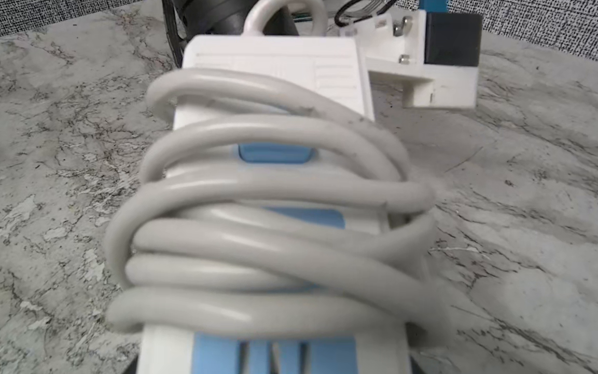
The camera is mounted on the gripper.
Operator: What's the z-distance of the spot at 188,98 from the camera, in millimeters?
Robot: 86
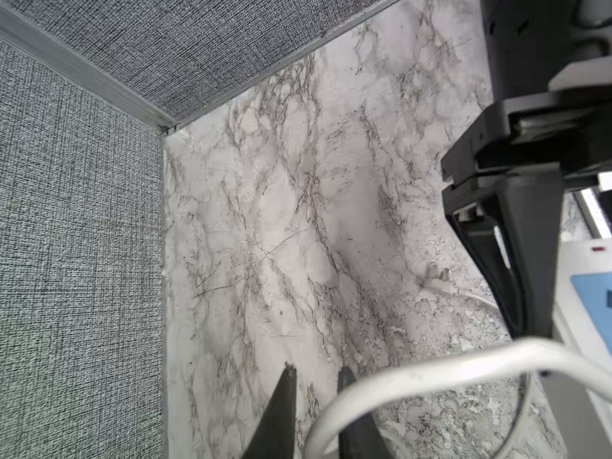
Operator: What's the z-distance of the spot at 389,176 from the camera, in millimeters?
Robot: 398
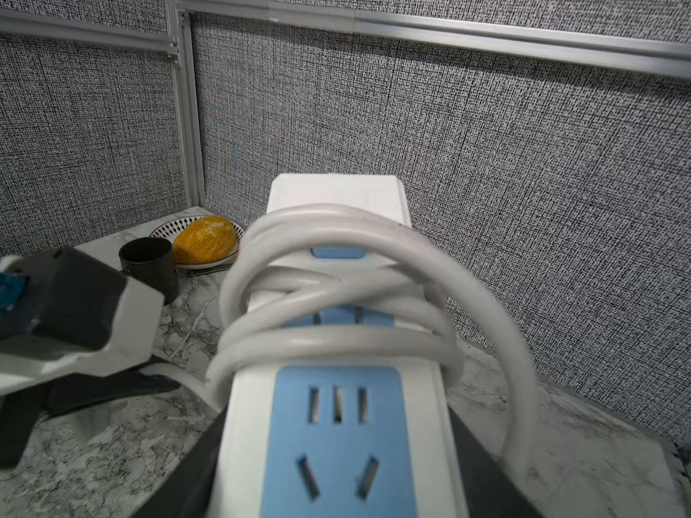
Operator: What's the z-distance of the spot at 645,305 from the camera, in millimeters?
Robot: 415
